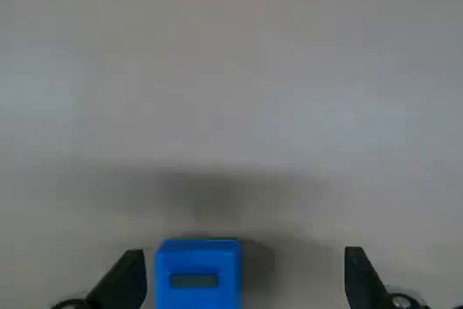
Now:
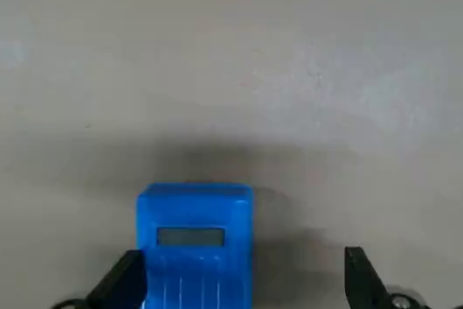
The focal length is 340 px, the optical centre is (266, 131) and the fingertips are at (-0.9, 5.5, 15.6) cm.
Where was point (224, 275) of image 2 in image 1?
[217, 307]
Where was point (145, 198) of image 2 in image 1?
[161, 253]
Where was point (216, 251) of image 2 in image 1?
[212, 290]
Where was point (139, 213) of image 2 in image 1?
[156, 264]
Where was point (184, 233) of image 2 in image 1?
[188, 278]
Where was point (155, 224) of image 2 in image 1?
[168, 272]
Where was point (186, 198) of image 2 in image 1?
[190, 252]
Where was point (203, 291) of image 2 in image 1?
out of view
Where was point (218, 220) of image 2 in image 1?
[213, 266]
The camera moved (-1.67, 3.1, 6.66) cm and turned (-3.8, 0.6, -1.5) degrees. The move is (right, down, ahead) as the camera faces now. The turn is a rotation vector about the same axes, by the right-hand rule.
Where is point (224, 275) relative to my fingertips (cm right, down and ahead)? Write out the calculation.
Match in image 1: (217, 307)
Lens distortion: small
Without the rotation = (217, 307) rotated by (3.8, -0.6, 1.5) degrees = (211, 278)
Disparity in x = 211 − 224 = -13 px
Pixels from centre = 211 − 266 = -55 px
Depth = (focal length × move right − pixels from centre × move ahead) / disparity = (340 × (-1.67) − (-55) × 6.66) / (-13) = (-567.8 − (-366.3)) / (-13) = -201.5 / (-13) = 15.5 cm
Right of the camera = (x − centre x) × depth / focal length = (224 − 266) × 15.5 / 340 = -1.9 cm
Down from the camera = (y − centre y) × depth / focal length = (275 − 131) × 15.5 / 340 = 6.6 cm
Offset = (right, down, depth) − fingertips = (-1.9, 6.6, 15.5) − (-0.9, 5.5, 15.6) = (-1.0, 1.1, -0.1) cm
Between the fingers? maybe
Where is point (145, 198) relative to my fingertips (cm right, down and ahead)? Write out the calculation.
Match in image 1: (161, 253)
Lens distortion: small
Without the rotation = (161, 253) rotated by (3.8, -0.6, 1.5) degrees = (157, 226)
Disparity in y = 226 − 198 = 28 px
Pixels from centre = 226 − 131 = 95 px
Depth = (focal length × move down − pixels from centre × move ahead) / disparity = (340 × 3.1 − 95 × 6.66) / 28 = (1054 − 632.7) / 28 = 421.3 / 28 = 15.0 cm
Right of the camera = (x − centre x) × depth / focal length = (145 − 266) × 15.0 / 340 = -5.3 cm
Down from the camera = (y − centre y) × depth / focal length = (198 − 131) × 15.0 / 340 = 3.0 cm
Offset = (right, down, depth) − fingertips = (-5.3, 3.0, 15.0) − (-0.9, 5.5, 15.6) = (-4.4, -2.5, -0.6) cm
Between the fingers? no
